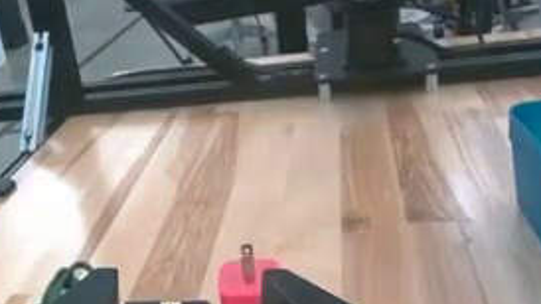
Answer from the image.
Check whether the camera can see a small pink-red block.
yes
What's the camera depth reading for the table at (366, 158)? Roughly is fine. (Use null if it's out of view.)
58 cm
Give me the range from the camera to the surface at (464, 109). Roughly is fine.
66 cm
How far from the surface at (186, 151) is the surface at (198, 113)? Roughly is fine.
11 cm
